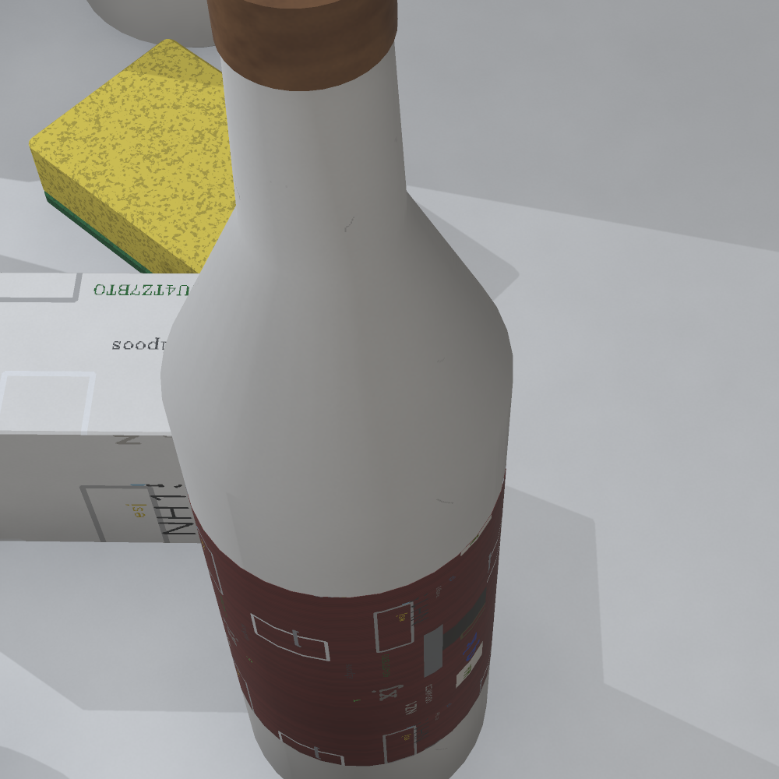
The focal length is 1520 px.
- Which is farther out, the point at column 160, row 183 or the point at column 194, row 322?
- I think the point at column 160, row 183.
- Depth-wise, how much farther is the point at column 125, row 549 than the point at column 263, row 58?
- Around 11.0 inches, I think.
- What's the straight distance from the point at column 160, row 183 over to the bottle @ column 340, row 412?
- Around 11.2 inches, point to point.
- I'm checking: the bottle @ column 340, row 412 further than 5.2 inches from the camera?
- yes
